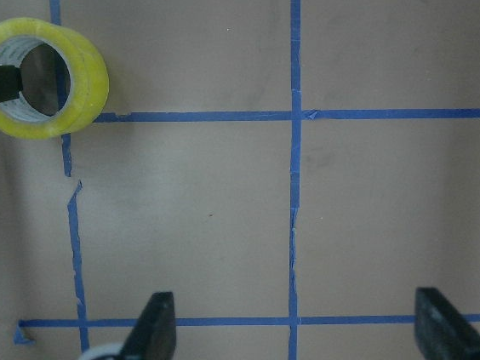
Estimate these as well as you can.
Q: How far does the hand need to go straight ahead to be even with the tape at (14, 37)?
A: Looking down the gripper's axis, the fingertips are behind the tape at (14, 37) by 21.4 centimetres.
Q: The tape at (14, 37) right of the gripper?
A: no
